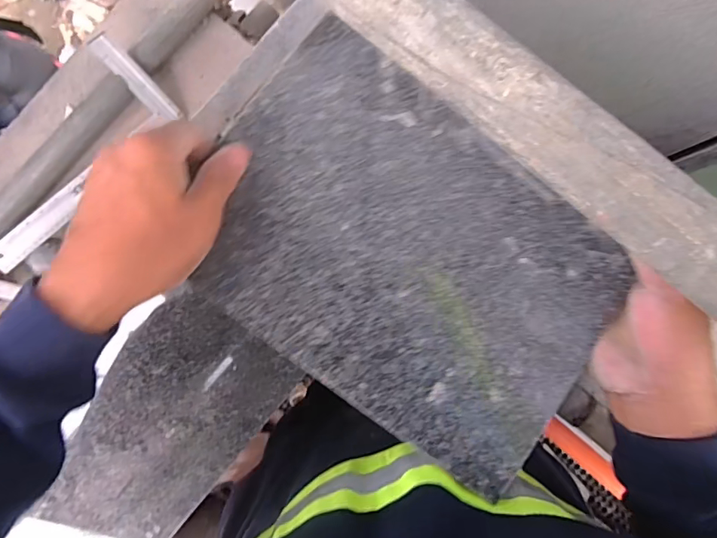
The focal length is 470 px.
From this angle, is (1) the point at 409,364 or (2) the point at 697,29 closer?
(1) the point at 409,364

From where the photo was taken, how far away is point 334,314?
302mm

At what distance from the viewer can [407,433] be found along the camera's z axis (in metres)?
0.299

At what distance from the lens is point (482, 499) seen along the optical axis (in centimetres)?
29.5

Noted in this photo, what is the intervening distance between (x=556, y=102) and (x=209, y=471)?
0.344 m

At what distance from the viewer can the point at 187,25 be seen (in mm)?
756

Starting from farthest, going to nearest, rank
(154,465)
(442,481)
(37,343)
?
(154,465) → (442,481) → (37,343)

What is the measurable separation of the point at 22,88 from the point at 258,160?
780 mm

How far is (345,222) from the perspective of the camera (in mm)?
305

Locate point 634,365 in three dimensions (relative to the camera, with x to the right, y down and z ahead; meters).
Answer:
(0.172, 0.059, 0.288)

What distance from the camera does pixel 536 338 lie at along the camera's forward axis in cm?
30.6

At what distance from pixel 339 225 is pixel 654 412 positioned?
0.753ft

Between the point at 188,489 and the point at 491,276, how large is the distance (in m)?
0.277

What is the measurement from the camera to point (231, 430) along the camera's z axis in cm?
36.7

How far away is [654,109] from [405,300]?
1.729 feet

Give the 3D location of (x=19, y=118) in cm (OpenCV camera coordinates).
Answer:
(-59.2, -26.6, 82.7)

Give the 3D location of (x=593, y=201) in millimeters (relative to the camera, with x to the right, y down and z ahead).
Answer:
(124, -36, 239)

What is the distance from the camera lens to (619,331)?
29.8 centimetres

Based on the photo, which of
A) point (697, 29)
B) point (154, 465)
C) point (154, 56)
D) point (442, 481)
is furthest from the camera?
point (154, 56)

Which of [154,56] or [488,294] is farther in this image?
[154,56]

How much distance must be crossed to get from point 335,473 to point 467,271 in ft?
0.552

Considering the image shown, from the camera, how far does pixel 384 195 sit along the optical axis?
30.7 centimetres

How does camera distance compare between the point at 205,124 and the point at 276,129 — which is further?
the point at 205,124
